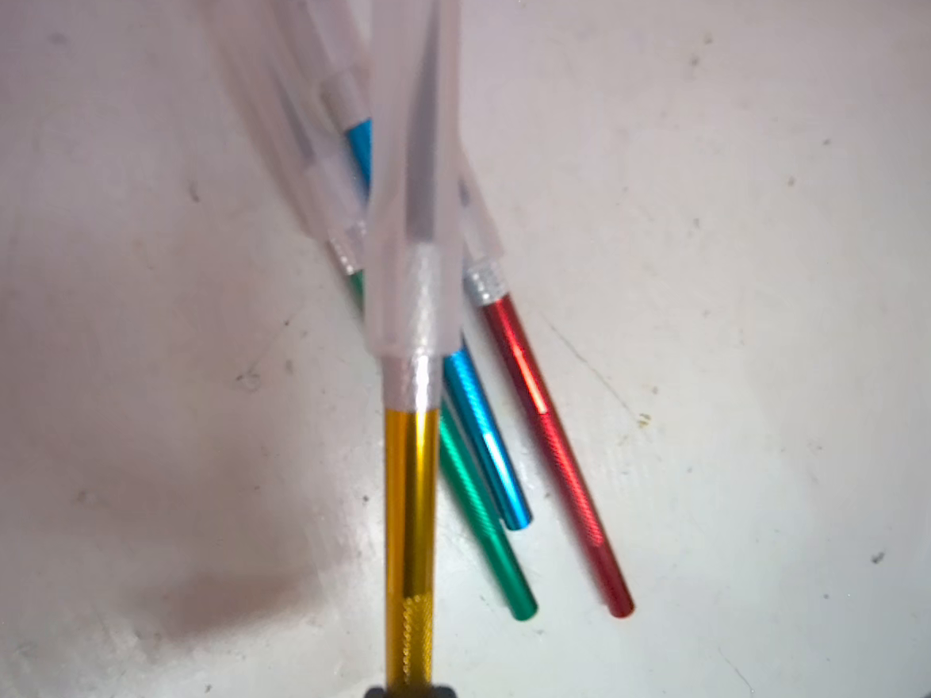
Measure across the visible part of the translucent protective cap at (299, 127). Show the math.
Physical size ~ 1.1 cm
Opposite edges: (269, 143), (321, 117)
Size in pixels = sqrt((321 - 269)**2 + (143 - 117)**2) = 58 px
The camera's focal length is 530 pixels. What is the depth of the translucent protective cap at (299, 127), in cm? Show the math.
Depth = focal length * physical size / size in pixels = 530 * 1.1 / 58 = 10.1 cm
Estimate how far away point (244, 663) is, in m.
0.123
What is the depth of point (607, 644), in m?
0.157
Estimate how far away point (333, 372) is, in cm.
11.7
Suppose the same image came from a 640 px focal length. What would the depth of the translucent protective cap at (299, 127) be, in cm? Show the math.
Depth = focal length * physical size / size in pixels = 640 * 1.1 / 58 = 12.1 cm
